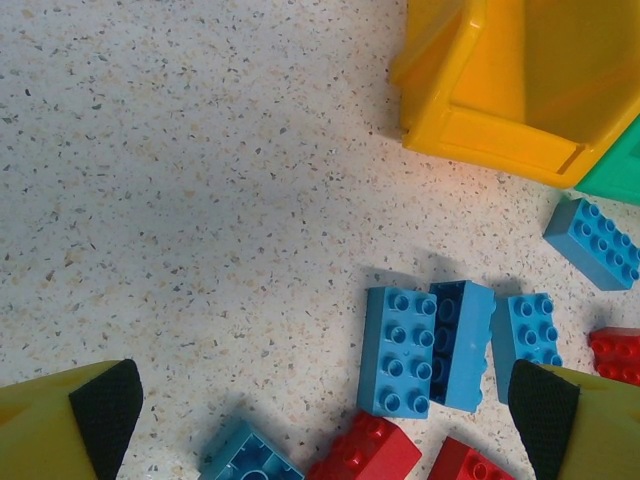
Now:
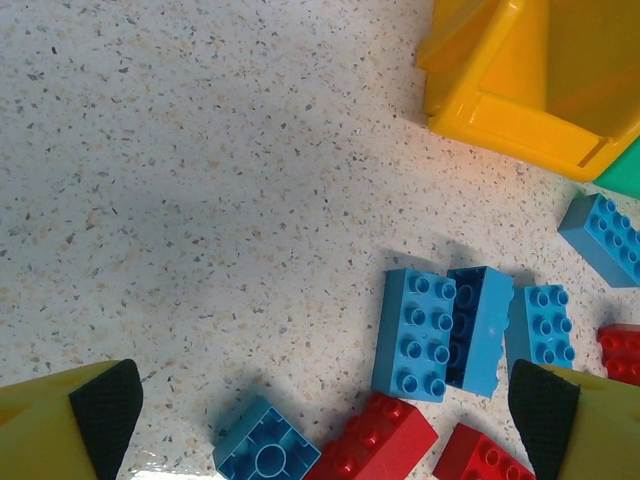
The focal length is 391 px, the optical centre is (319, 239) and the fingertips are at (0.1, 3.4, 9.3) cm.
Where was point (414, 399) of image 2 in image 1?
[398, 417]
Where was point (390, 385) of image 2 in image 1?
[373, 404]
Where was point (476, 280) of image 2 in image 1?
[457, 294]
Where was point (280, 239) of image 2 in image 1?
[259, 263]
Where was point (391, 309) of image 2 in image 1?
[373, 327]
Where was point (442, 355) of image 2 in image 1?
[425, 372]
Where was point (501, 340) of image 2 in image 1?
[485, 352]
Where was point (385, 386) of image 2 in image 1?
[369, 405]
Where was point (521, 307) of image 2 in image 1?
[505, 318]
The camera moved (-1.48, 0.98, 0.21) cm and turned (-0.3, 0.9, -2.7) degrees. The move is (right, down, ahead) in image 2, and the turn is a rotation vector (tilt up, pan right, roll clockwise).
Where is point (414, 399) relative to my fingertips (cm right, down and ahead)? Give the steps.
In image 1: (398, 417)
Lens distortion: small
Corrected for the turn = (398, 417) rotated by (0.3, -0.9, 2.7) degrees = (383, 417)
Parallax in x = 383 - 414 = -31 px
Pixels from centre = 383 - 319 = 64 px
Depth = (focal length * move right - pixels from centre * move ahead) / parallax = (391 * (-1.48) - 64 * 0.21) / (-31) = (-578.68 - 13.44) / (-31) = -592.12 / (-31) = 19.1 cm
Right of the camera = (x - centre x) * depth / focal length = (414 - 319) * 19.1 / 391 = 4.6 cm
Down from the camera = (y - centre y) * depth / focal length = (399 - 239) * 19.1 / 391 = 7.8 cm
From the fingertips = (right, down, depth) - fingertips = (4.6, 7.8, 19.1) - (0.1, 3.4, 9.3) = (4.5, 4.4, 9.8) cm
Would the fingertips close on that exact spot? no
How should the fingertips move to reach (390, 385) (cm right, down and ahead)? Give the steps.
In image 1: (373, 404)
Lens distortion: small
Corrected for the turn = (373, 404) rotated by (0.3, -0.9, 2.7) degrees = (359, 403)
Parallax in x = 359 - 390 = -31 px
Pixels from centre = 359 - 319 = 40 px
Depth = (focal length * move right - pixels from centre * move ahead) / parallax = (391 * (-1.48) - 40 * 0.21) / (-31) = (-578.68 - 8.4) / (-31) = -587.08 / (-31) = 18.9 cm
Right of the camera = (x - centre x) * depth / focal length = (390 - 319) * 18.9 / 391 = 3.4 cm
Down from the camera = (y - centre y) * depth / focal length = (385 - 239) * 18.9 / 391 = 7.1 cm
From the fingertips = (right, down, depth) - fingertips = (3.4, 7.1, 18.9) - (0.1, 3.4, 9.3) = (3.3, 3.7, 9.6) cm
Would the fingertips close on that exact spot? no
